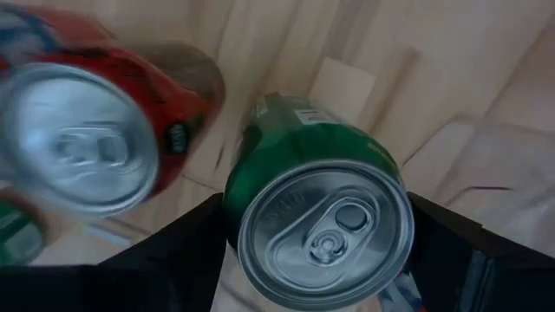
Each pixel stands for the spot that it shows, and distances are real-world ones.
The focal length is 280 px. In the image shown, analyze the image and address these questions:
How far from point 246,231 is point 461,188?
0.774ft

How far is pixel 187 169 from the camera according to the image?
23.3 cm

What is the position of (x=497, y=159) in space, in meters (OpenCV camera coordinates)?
(0.185, 0.000, 0.236)

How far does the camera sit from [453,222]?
79 mm

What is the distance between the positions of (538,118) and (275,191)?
0.838 ft

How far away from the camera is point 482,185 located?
0.246 meters

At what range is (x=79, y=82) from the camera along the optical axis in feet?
0.290

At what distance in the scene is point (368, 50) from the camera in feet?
0.658

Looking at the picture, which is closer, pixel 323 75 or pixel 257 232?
pixel 257 232

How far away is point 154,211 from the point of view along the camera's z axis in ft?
0.814

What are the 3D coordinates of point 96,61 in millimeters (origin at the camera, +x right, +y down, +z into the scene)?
(-61, -32, 93)

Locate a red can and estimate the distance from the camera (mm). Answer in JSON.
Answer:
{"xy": [95, 129], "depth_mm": 93}

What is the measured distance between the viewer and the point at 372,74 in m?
0.207

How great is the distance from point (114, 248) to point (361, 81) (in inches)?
10.44

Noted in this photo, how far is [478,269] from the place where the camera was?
6.1 cm

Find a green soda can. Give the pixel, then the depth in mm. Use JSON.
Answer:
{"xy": [316, 217], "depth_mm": 85}

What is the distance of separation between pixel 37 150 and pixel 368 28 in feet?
0.646

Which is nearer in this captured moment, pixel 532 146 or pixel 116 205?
pixel 116 205

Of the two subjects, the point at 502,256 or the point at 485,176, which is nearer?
the point at 502,256
